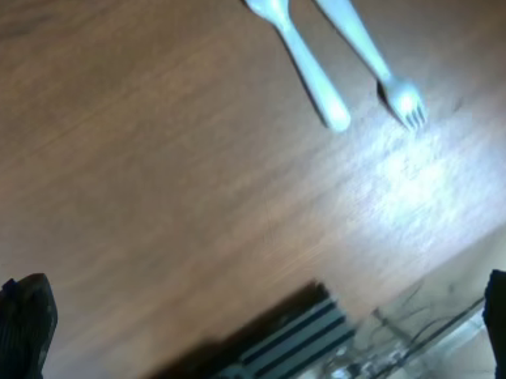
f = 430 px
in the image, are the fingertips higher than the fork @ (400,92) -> no
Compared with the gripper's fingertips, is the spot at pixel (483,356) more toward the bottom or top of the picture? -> bottom
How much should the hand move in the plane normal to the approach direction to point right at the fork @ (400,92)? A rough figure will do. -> right: 117mm, then down: 38mm
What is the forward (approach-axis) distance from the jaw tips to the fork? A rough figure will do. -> around 270mm
